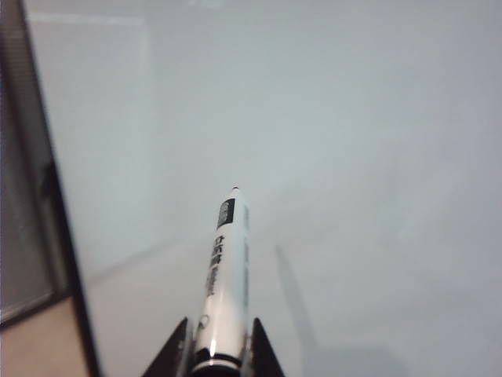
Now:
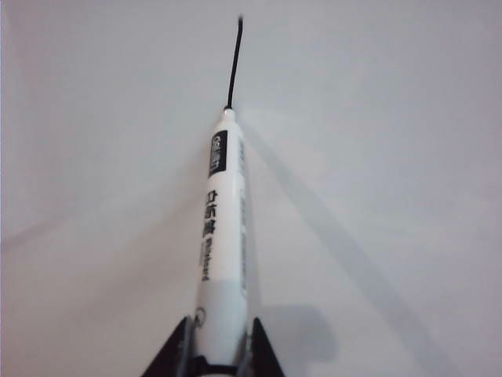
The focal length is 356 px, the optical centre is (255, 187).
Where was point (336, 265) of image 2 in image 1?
out of view
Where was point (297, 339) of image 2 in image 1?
out of view
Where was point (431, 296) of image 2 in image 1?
out of view
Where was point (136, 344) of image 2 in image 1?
out of view
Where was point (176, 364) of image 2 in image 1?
on the gripper
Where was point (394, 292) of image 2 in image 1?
out of view
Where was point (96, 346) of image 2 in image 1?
out of view
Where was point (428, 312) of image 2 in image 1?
out of view
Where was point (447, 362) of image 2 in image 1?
out of view
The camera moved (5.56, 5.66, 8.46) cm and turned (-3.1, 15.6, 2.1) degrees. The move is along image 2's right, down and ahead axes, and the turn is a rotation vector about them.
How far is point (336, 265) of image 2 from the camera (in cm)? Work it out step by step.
Match in image 1: out of view, so can't triangulate
Depth: about 18.9 cm
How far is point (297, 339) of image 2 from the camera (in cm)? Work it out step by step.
Match in image 1: out of view, so can't triangulate
Depth: about 21.7 cm
